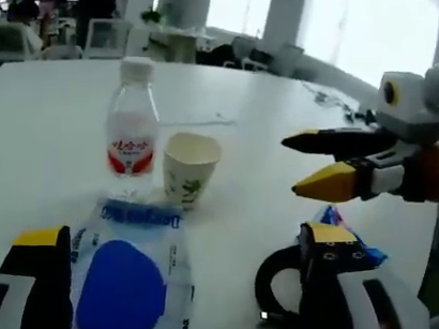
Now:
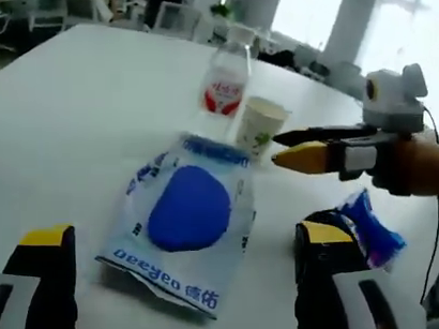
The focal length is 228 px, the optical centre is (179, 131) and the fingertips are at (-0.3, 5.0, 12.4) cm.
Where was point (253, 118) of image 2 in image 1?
[173, 168]
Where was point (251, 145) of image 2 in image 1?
[180, 195]
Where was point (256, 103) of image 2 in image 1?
[176, 146]
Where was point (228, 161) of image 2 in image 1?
[155, 224]
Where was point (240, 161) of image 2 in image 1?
[170, 221]
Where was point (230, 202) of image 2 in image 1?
[163, 278]
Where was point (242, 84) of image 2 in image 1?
[149, 133]
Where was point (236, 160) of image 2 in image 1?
[164, 220]
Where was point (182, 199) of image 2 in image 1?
[109, 284]
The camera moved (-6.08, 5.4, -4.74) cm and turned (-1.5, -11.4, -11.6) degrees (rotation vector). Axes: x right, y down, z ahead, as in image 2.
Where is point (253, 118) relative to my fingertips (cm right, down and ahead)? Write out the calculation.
Same point in image 1: (173, 168)
Lens distortion: small
Corrected for the turn = (173, 168) rotated by (1.5, 11.4, 11.6) degrees = (212, 165)
Shift in y = 165 − 118 = 47 px
Pixels from centre = 165 − 131 = 34 px
Depth = (focal length × move down − pixels from centre × move ahead) / shift = (228 × 5.4 − 34 × (-4.74)) / 47 = (1231.2 − (-161.16)) / 47 = 1392.36 / 47 = 29.6 cm
Right of the camera ≈ 10.0 cm
Down from the camera ≈ -1.8 cm
From the fingertips = (right, down, depth) − fingertips = (10.0, -1.8, 29.6) − (-0.3, 5.0, 12.4) = (10.3, -6.8, 17.2) cm
Between the fingers? no
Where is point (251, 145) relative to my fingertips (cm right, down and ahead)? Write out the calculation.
Same point in image 1: (180, 195)
Lens distortion: small
Corrected for the turn = (180, 195) rotated by (1.5, 11.4, 11.6) degrees = (213, 193)
Shift in y = 193 − 145 = 48 px
Pixels from centre = 193 − 131 = 62 px
Depth = (focal length × move down − pixels from centre × move ahead) / shift = (228 × 5.4 − 62 × (-4.74)) / 48 = (1231.2 − (-293.88)) / 48 = 1525.08 / 48 = 31.8 cm
Right of the camera ≈ 10.4 cm
Down from the camera ≈ 2.0 cm
From the fingertips = (right, down, depth) − fingertips = (10.4, 2.0, 31.8) − (-0.3, 5.0, 12.4) = (10.7, -3.0, 19.4) cm
Between the fingers? no
